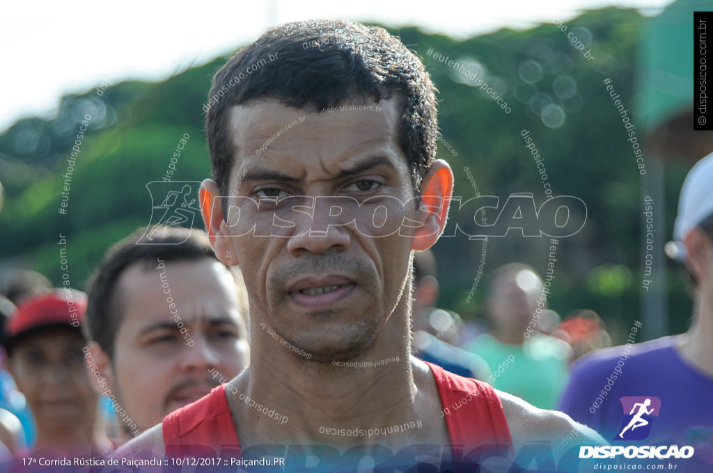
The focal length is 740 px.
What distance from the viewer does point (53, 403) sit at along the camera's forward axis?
3205 millimetres

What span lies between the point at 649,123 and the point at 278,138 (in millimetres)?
3356

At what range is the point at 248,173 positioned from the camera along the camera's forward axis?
171 centimetres

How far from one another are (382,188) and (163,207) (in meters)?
0.80

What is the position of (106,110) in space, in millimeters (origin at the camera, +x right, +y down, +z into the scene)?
(-865, -437, 2543)

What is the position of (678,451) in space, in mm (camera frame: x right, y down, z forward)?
(889, 593, 2031)

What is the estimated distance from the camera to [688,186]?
265 centimetres

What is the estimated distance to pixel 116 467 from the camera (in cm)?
178

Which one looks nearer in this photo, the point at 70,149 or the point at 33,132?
the point at 70,149

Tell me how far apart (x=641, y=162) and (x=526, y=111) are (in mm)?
692

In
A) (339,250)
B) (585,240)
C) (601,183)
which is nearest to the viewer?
(339,250)

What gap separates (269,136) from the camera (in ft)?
5.52

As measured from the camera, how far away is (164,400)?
2.40 meters

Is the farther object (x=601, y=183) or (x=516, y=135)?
(x=601, y=183)

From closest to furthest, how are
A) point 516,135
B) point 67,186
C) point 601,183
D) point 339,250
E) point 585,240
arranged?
point 339,250
point 67,186
point 516,135
point 601,183
point 585,240

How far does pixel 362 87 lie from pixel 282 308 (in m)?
0.54

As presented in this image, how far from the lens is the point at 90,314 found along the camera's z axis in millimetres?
2705

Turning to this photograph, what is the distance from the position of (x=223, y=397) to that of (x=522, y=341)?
2.83 meters

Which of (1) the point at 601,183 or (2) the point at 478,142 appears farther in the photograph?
(1) the point at 601,183

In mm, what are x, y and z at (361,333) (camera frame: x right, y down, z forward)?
(12, 221, 1674)

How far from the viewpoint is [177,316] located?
247cm

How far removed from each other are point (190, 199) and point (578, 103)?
93.8 inches

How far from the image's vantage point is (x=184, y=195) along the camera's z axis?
7.41ft
